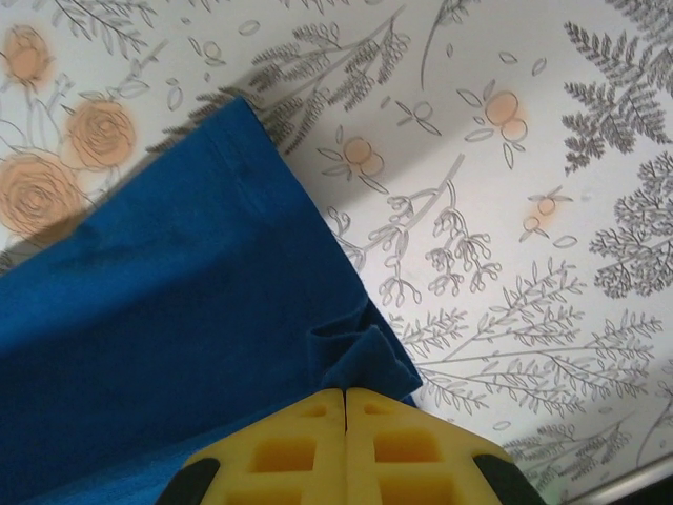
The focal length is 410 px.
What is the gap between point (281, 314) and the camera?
0.175 m

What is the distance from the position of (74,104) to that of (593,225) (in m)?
0.216

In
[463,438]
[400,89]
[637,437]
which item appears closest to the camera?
[463,438]

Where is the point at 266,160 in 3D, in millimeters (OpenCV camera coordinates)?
(-29, -36, 162)

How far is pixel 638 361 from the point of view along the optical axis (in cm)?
18.0

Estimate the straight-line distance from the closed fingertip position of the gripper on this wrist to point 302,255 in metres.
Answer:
0.085

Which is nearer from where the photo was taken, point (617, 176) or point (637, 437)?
point (617, 176)

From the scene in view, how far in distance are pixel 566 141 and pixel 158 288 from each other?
0.178 m

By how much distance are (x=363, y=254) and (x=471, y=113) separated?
2.75 inches

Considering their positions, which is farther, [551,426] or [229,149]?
[551,426]

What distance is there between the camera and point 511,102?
157 millimetres

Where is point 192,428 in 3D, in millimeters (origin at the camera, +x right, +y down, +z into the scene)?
(-67, 81, 187)

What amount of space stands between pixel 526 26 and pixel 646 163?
0.072 meters

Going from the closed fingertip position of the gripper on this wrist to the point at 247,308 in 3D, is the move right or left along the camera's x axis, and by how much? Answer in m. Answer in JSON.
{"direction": "left", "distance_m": 0.041}

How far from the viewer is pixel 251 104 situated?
16.0 centimetres

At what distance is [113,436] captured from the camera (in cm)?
19.0

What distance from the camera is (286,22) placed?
153 millimetres

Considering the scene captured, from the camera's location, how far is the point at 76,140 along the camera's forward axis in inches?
6.51

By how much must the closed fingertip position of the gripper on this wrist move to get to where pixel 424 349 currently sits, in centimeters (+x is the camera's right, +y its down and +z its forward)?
(3.6, 0.8, 8.9)

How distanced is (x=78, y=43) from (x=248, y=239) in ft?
0.325

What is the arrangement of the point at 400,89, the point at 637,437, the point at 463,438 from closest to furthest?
the point at 463,438, the point at 400,89, the point at 637,437

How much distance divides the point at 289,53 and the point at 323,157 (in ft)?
0.134

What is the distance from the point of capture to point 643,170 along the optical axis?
0.161 metres

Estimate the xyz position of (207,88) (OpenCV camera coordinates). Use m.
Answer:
(-0.051, -0.064, 0.159)

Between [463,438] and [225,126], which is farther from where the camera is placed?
[225,126]

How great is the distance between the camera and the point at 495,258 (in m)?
0.172

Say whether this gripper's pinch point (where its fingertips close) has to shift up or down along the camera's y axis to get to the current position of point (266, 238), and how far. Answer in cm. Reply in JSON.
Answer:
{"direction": "up", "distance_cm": 4.1}
